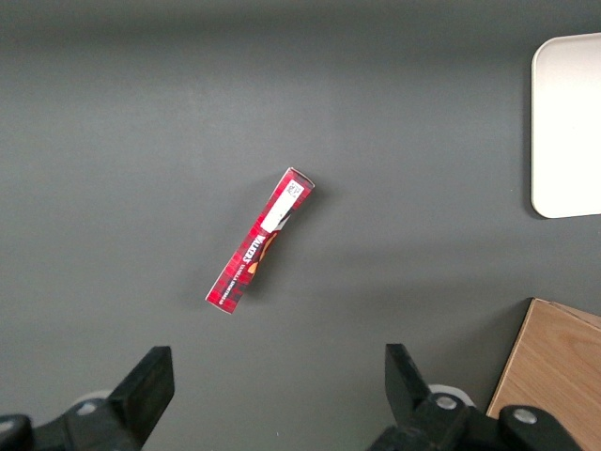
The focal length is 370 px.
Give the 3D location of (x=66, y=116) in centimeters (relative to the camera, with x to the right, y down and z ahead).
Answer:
(-34.7, -16.8, 53.0)

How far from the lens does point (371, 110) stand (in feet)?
1.756

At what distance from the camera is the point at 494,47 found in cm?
52.5

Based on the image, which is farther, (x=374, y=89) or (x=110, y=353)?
(x=110, y=353)

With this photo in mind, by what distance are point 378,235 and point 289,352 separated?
0.784 feet

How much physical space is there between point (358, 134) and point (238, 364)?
410 mm

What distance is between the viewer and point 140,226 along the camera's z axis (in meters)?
0.557

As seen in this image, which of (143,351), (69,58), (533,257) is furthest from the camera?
(143,351)

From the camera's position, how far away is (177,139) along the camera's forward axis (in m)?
0.538

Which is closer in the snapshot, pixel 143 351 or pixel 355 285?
pixel 355 285

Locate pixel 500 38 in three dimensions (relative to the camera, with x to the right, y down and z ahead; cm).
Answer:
(28.5, -27.7, 52.3)

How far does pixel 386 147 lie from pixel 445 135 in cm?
9.0

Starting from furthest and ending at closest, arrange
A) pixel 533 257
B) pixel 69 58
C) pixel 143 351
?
pixel 143 351 > pixel 533 257 > pixel 69 58

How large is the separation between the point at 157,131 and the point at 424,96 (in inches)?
15.66

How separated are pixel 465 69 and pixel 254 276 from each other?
17.14 inches

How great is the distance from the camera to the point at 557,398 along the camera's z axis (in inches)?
19.39

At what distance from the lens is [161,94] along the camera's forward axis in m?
0.528

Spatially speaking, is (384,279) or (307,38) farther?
(384,279)

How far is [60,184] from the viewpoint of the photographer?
545 millimetres

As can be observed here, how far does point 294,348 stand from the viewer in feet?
1.944

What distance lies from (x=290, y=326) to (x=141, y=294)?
0.242m

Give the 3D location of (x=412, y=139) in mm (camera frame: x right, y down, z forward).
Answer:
(164, -136, 542)

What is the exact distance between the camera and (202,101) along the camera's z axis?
0.530 meters
